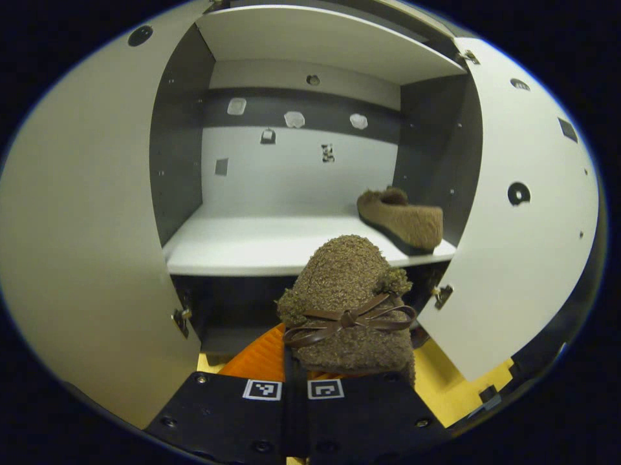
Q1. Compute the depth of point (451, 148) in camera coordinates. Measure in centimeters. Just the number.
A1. 29.8

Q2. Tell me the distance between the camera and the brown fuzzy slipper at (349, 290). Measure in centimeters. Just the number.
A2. 12.5

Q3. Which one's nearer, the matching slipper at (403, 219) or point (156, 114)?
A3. point (156, 114)

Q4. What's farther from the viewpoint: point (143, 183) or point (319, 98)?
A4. point (319, 98)

